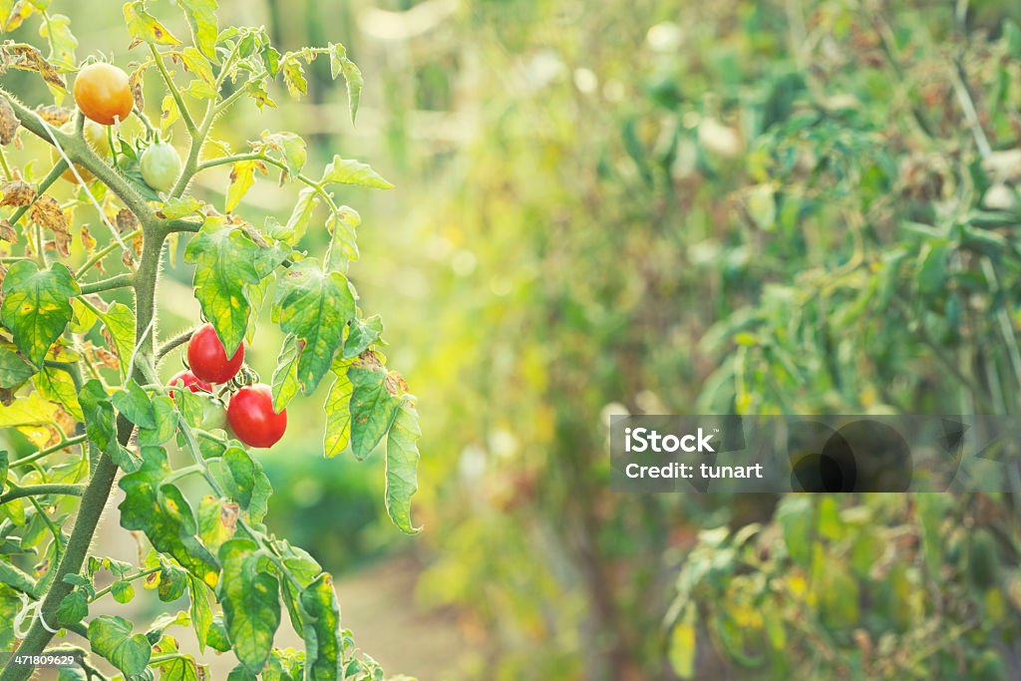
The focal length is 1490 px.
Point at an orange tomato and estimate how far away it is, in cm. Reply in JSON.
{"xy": [103, 93], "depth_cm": 83.0}
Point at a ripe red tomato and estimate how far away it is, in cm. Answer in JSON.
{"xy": [255, 417], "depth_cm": 85.8}
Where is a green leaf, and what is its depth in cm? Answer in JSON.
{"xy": [165, 515], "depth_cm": 75.0}
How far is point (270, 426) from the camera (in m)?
0.86
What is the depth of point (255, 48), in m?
0.84
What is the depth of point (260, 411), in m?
0.86
